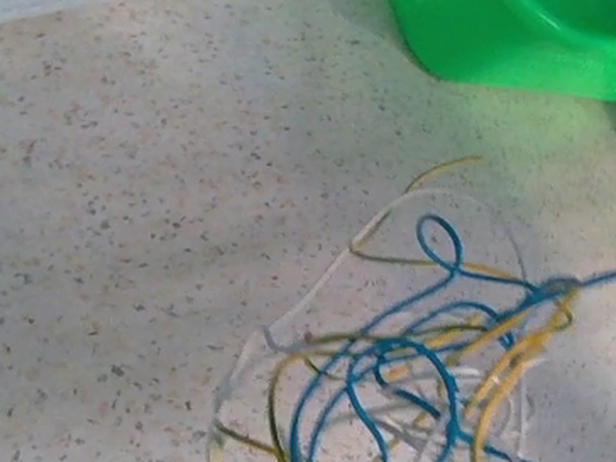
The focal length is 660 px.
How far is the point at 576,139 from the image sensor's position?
0.50 metres

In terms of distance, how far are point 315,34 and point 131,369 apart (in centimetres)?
22.1

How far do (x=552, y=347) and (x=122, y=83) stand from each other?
0.28m

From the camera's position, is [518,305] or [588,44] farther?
[518,305]

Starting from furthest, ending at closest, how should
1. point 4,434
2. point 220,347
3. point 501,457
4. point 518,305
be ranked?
point 518,305 → point 501,457 → point 220,347 → point 4,434

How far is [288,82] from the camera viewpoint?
354mm

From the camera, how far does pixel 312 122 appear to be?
351 millimetres

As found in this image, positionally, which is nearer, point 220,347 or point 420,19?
point 220,347

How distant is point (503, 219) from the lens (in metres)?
0.41

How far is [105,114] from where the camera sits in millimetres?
288

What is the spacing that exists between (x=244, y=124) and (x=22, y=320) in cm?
13.9

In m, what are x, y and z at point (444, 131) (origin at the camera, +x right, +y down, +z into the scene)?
(0.085, -0.062, 0.410)

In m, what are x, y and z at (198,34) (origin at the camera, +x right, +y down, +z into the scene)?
(-0.052, -0.094, 0.334)

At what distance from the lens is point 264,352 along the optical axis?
0.28m

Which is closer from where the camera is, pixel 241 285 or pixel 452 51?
pixel 241 285

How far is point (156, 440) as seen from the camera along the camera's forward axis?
24.1cm

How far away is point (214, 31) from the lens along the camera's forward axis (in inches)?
13.41

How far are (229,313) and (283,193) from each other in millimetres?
70

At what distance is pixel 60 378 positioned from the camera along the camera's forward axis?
0.23 m

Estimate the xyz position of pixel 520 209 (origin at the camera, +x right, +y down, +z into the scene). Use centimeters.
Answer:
(13.9, -1.4, 42.0)

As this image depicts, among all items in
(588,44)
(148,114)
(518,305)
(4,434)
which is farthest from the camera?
(518,305)

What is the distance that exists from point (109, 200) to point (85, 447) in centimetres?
9.6

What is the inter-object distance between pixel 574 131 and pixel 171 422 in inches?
15.45
